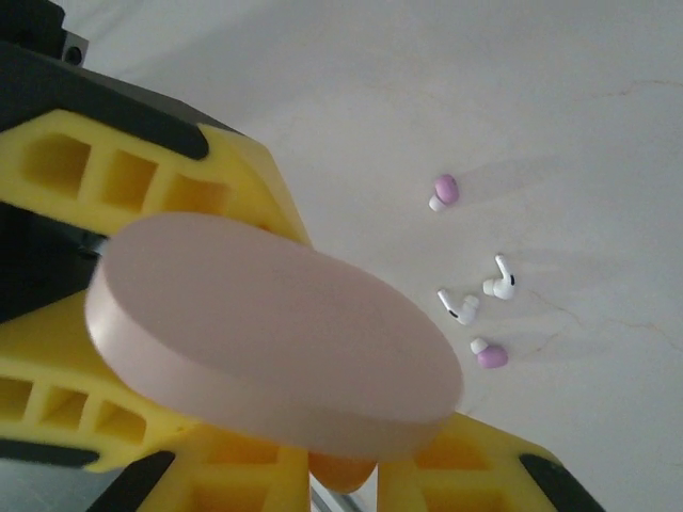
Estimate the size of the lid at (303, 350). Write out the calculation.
Physical size ≈ 5.3 cm
Edges: (93, 276), (457, 405)
Size in the image = √((457 - 93)² + (405 - 276)²) = 386 px
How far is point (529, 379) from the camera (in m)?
0.314
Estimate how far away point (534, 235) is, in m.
0.304
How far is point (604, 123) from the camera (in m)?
0.287
